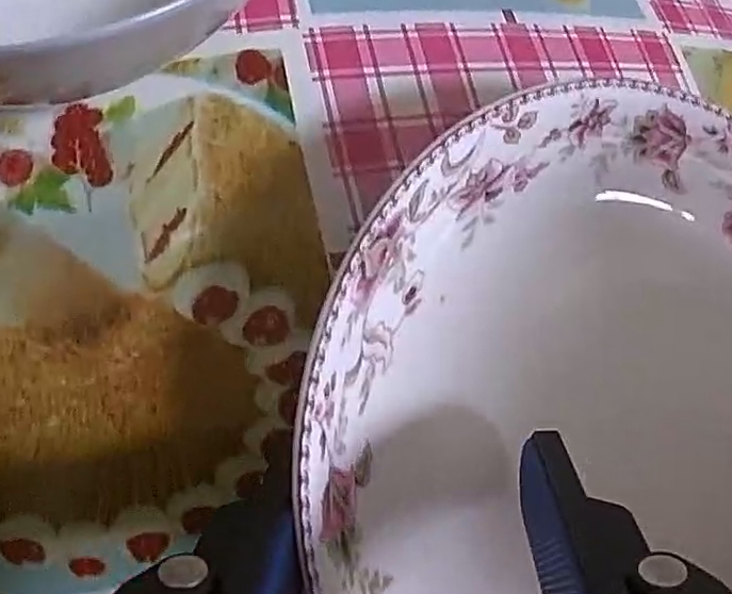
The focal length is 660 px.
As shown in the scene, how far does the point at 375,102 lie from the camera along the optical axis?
15.6 cm

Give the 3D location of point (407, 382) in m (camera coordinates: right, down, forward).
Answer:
(0.008, 0.017, 0.132)

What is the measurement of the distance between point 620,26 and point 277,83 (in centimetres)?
11.5

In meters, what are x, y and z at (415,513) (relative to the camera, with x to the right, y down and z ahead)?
(0.010, 0.044, 0.128)

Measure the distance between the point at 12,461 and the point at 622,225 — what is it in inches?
6.01

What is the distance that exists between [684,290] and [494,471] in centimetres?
7.4

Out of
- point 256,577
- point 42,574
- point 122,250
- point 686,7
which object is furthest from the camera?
point 686,7

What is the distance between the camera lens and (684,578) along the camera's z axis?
7.2 cm

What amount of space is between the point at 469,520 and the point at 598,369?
0.160ft

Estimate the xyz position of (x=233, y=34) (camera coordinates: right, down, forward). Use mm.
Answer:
(-34, -65, 152)

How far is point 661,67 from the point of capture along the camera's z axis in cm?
18.6

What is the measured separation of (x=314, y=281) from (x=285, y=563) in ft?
0.215

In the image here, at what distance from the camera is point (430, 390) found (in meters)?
0.135

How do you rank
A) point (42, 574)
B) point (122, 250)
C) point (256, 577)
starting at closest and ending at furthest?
point (256, 577) → point (42, 574) → point (122, 250)

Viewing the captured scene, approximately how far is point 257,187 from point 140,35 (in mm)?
56

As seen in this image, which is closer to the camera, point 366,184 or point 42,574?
point 42,574

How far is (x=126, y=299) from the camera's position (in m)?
0.129

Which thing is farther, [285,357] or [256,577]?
[285,357]

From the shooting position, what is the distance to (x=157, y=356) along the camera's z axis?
0.419 ft

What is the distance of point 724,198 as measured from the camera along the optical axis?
161mm

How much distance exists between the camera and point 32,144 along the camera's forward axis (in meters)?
0.132

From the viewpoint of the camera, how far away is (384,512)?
0.409 feet

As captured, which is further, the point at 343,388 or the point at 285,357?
the point at 285,357
